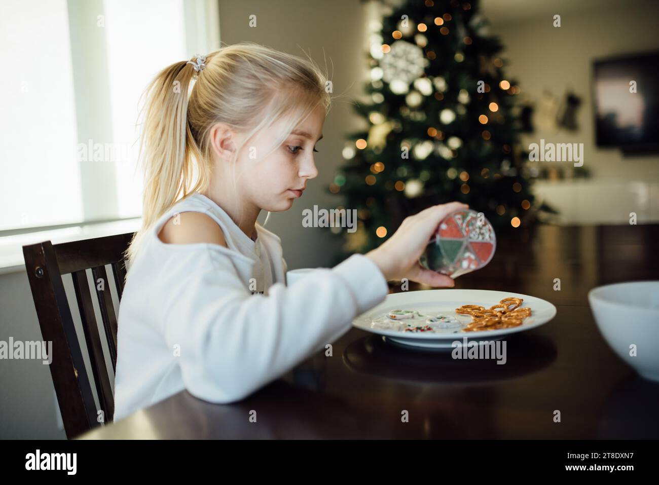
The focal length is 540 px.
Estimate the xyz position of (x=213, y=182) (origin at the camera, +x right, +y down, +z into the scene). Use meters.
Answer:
(-0.24, -0.12, 1.08)

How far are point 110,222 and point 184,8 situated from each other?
962mm

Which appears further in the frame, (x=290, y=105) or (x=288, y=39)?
(x=288, y=39)

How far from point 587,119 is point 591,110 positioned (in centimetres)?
10

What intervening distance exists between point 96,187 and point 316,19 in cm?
207

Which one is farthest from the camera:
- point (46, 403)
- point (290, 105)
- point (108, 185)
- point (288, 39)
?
point (288, 39)

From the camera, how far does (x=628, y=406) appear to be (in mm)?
509

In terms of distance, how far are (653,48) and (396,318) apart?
677 centimetres

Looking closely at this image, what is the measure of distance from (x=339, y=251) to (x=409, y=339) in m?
2.98

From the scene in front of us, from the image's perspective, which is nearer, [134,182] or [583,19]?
[134,182]

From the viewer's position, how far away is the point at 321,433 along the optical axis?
482mm

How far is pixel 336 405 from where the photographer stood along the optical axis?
1.77 feet

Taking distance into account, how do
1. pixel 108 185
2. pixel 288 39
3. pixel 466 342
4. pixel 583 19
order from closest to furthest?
pixel 466 342
pixel 108 185
pixel 288 39
pixel 583 19

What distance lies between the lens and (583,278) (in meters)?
1.19

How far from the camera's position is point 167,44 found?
7.01 feet

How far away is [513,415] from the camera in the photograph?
50 cm

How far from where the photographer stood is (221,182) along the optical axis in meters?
1.07

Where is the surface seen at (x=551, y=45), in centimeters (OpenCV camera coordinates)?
(269, -239, 650)

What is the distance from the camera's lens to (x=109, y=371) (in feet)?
5.77

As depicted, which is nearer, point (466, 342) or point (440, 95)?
point (466, 342)

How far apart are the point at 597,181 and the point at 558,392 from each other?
6.37m

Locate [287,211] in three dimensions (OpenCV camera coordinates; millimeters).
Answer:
(-239, -180, 3064)

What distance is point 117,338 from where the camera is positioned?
0.96 metres
